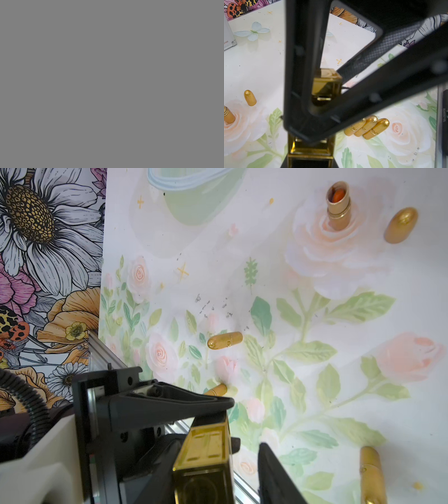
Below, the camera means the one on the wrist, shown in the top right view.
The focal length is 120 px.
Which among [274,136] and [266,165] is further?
[274,136]

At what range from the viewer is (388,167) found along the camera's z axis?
25.8 cm

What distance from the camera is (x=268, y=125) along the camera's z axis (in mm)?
230

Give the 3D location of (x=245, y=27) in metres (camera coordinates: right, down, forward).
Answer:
(-0.332, -0.197, 0.395)

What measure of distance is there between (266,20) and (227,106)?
36.9cm

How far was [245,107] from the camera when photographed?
0.236 meters

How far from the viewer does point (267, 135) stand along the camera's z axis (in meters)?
0.219

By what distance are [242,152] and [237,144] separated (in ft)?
0.063

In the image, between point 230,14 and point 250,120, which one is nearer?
point 250,120

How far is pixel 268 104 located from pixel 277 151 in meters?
0.100

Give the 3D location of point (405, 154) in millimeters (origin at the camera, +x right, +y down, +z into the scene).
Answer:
(140, 138, 285)

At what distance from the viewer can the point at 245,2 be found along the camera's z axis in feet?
1.514

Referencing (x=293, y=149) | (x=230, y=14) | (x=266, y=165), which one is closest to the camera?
(x=293, y=149)

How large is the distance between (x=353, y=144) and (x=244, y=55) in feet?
1.218

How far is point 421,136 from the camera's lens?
324 mm

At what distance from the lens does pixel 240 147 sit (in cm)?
19.3

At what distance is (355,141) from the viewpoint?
267 mm

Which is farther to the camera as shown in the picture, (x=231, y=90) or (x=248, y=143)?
(x=231, y=90)

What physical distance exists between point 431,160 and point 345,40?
1.297 feet

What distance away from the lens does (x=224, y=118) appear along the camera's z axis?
19.1 cm

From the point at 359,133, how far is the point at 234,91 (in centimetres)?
30.0

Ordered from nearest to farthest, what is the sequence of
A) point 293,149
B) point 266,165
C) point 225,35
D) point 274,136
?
1. point 293,149
2. point 266,165
3. point 274,136
4. point 225,35

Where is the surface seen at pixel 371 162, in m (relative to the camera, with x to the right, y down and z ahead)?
(0.067, 0.145, 0.253)
